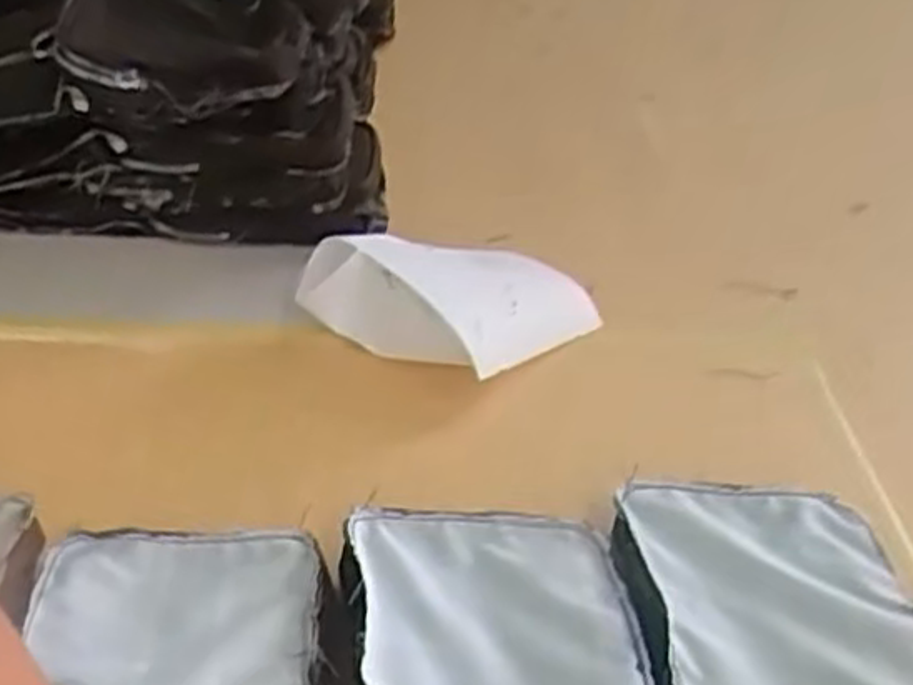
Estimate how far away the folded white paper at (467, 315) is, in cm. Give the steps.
Opposite edges: (306, 263), (597, 329)
Actual size ≈ 16.5 cm
Size in pixels = sqrt((597 - 306)^2 + (329 - 263)^2) = 298 px
Focal length ≈ 1080 px
Distance = focal length * actual size / size in pixels = 1080 * 16.5 / 298 = 59.8 cm
